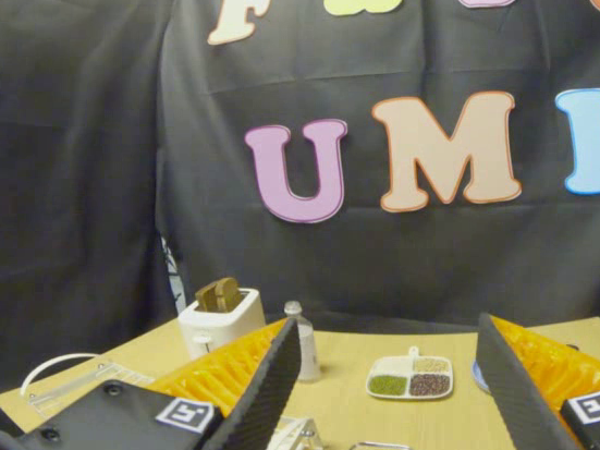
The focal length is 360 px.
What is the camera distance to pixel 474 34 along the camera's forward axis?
71.5 centimetres

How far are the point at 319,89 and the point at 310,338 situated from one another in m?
0.702

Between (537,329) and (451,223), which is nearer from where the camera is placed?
(537,329)

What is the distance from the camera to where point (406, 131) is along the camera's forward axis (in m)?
0.817

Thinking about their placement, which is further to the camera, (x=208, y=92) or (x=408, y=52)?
(x=208, y=92)

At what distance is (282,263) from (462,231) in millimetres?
495

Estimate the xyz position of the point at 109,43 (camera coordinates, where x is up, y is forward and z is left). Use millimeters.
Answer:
(610, 880, 664)

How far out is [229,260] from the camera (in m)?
1.075

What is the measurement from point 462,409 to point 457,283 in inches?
16.61

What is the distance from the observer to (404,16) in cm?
77.5

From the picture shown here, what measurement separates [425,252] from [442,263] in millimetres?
54

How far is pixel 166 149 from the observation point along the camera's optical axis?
1.091 meters

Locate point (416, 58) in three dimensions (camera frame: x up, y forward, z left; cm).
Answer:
(48.7, 78.1, -27.9)

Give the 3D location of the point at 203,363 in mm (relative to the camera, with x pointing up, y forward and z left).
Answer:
(-55, 113, 36)

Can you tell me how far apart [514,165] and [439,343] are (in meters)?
0.508

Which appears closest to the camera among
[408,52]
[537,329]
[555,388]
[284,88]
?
[555,388]

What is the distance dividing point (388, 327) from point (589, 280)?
537mm

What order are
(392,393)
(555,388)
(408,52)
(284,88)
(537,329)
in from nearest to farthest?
(555,388) → (392,393) → (537,329) → (408,52) → (284,88)

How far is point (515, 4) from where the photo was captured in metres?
0.649

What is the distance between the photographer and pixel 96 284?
93.9 cm

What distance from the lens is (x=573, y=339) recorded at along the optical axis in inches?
21.30

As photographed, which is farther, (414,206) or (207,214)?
(207,214)

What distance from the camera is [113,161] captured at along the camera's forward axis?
984 mm
